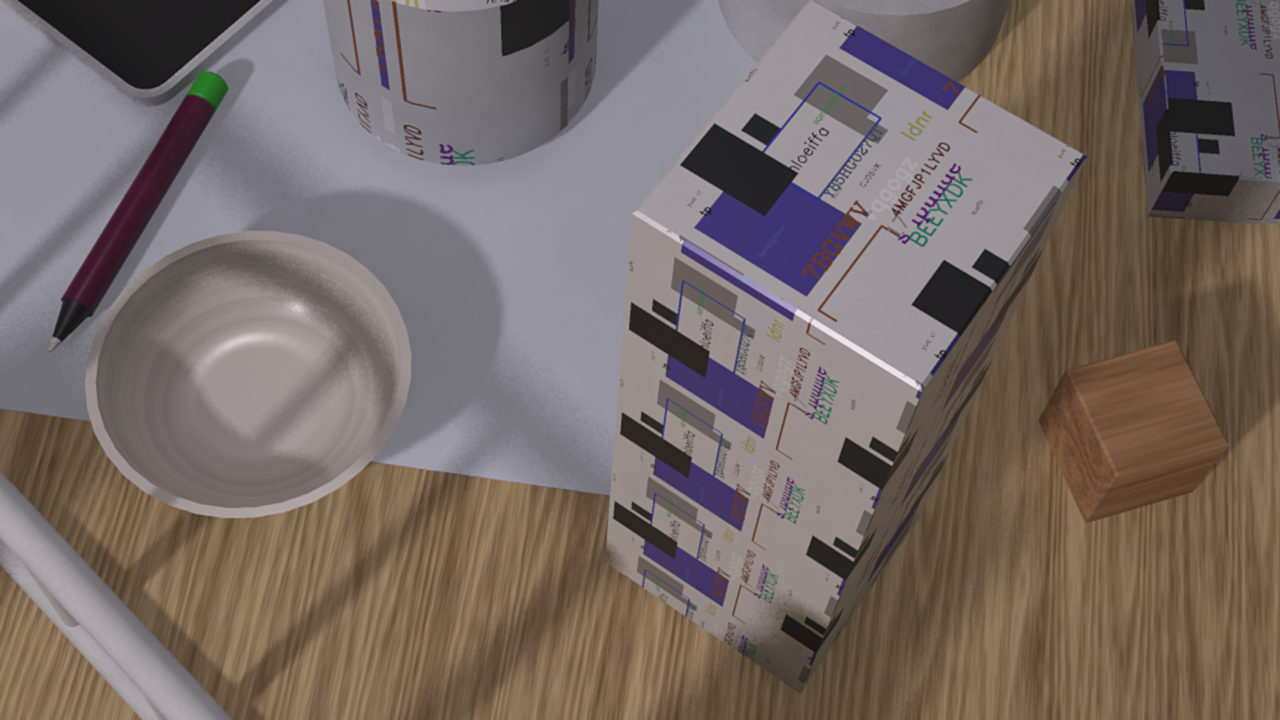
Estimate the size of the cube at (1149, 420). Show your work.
Real size: about 4.6 cm
Endpoints: (1058, 462), (1204, 396)
Size in the image = sqrt((1204 - 1058)^2 + (462 - 396)^2) = 160 px
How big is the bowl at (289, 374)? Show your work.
Real size: about 9.2 cm
Endpoints: (86, 374), (410, 374)
Size in the image = 410 - 86 = 324 px
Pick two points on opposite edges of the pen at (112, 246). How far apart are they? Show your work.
Real size: about 10.6 cm
Endpoints: (49, 351), (217, 74)
Size in the image = sqrt((217 - 49)^2 + (351 - 74)^2) = 324 px
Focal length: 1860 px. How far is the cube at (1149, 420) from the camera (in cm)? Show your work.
Distance = focal length * real size / size in the image = 1860 * 4.6 / 160 = 53.5 cm
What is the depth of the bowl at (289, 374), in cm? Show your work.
Distance = focal length * real size / size in the image = 1860 * 9.2 / 324 = 52.8 cm
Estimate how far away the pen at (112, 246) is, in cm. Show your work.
Distance = focal length * real size / size in the image = 1860 * 10.6 / 324 = 60.9 cm
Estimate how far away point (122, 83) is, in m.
0.597
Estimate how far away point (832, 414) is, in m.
0.381
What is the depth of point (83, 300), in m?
0.558
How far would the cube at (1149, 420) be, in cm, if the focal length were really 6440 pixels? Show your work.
Distance = focal length * real size / size in the image = 6440 * 4.6 / 160 = 185.1 cm
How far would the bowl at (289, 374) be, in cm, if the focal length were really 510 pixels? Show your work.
Distance = focal length * real size / size in the image = 510 * 9.2 / 324 = 14.5 cm
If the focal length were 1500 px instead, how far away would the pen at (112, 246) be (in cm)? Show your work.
Distance = focal length * real size / size in the image = 1500 * 10.6 / 324 = 49.1 cm
